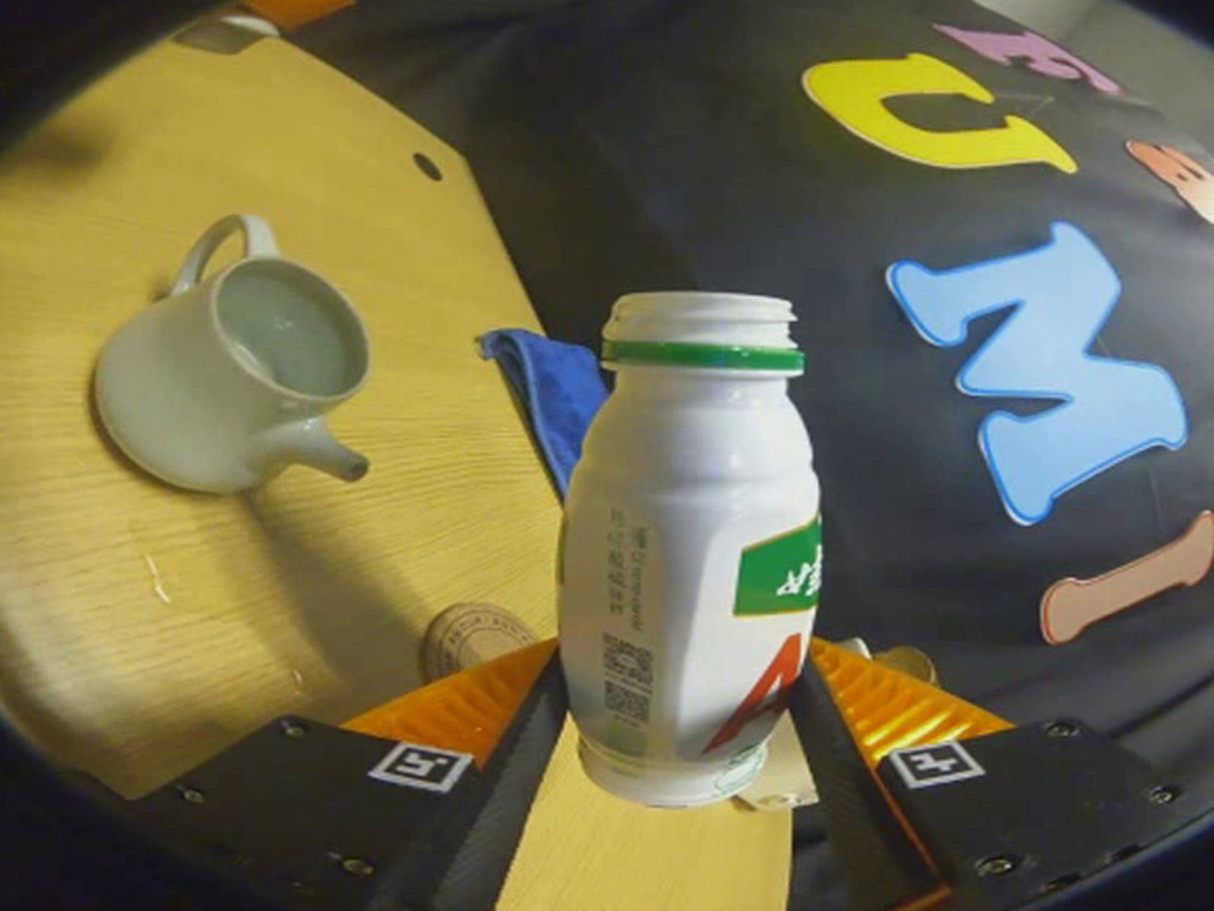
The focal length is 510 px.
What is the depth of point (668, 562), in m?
0.092
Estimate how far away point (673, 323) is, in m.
0.090
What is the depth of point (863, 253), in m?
0.407
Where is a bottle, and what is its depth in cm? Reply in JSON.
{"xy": [688, 560], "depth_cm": 9.2}
